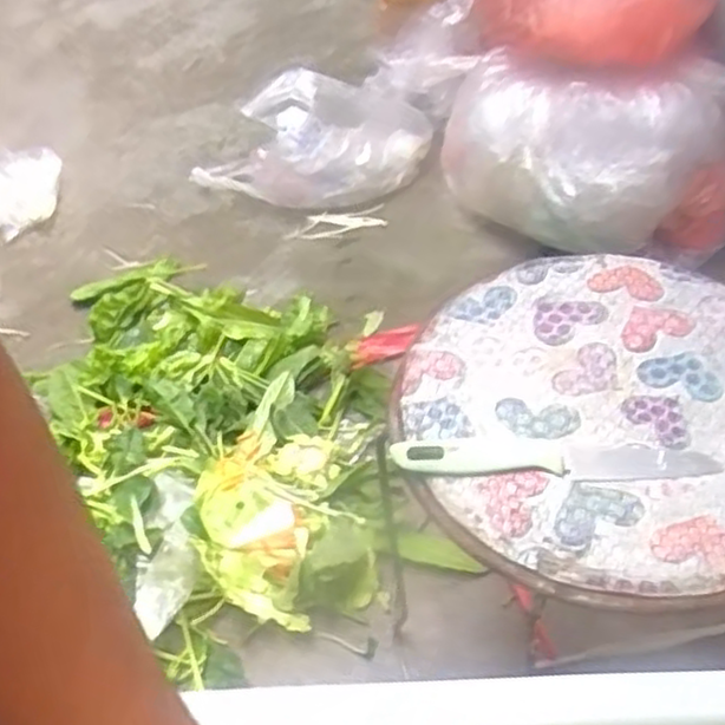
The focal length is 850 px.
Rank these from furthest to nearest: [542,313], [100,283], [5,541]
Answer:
1. [100,283]
2. [542,313]
3. [5,541]

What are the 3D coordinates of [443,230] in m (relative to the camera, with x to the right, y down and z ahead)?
(0.130, -0.212, 1.372)

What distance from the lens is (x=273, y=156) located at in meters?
1.42

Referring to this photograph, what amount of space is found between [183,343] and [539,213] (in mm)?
536

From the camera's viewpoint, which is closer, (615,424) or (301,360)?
(615,424)

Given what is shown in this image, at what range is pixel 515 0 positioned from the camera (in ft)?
4.27

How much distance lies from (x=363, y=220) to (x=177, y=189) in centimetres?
33.6

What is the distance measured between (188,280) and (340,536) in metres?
0.52

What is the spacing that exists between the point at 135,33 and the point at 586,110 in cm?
126.3

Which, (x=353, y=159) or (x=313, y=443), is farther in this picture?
(x=353, y=159)

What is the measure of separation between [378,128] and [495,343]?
3.070ft

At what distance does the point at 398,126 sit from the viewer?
1.50m

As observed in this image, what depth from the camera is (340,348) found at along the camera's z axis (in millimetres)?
1139

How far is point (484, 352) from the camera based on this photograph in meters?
0.66

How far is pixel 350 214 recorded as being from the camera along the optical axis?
142.0cm

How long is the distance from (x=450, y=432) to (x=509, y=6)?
37.36 inches

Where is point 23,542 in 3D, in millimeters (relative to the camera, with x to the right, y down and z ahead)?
(-96, 51, 244)

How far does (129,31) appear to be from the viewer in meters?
2.05

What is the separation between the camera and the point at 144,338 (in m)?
1.16

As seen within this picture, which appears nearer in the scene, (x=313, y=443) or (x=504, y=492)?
(x=504, y=492)

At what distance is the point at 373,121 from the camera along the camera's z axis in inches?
58.92

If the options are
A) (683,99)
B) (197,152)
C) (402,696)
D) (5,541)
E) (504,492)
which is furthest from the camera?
(197,152)

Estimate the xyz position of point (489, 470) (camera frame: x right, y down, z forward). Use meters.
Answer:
(0.085, 0.073, 0.573)
